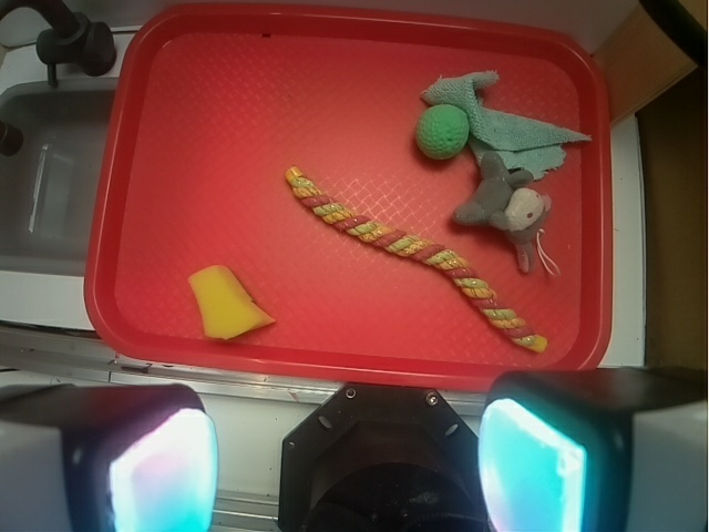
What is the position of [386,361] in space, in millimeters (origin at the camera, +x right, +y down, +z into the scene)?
(37, 69, 278)

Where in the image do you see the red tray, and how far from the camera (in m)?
(111,200), 0.297 m

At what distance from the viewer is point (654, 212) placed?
280 mm

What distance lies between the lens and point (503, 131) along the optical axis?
28.6 cm

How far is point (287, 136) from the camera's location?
30.4 cm

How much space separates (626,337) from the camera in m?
0.278

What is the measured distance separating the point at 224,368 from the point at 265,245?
0.331 ft

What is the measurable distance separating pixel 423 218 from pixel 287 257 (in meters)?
0.113

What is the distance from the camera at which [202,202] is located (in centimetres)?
30.2

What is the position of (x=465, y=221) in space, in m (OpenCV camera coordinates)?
(0.097, -0.038, 0.273)

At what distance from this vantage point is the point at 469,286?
0.272m

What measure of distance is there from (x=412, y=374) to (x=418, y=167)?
163mm

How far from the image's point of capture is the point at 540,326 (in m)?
0.279

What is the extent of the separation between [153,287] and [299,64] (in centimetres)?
22.7

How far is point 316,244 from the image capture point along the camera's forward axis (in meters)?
0.294
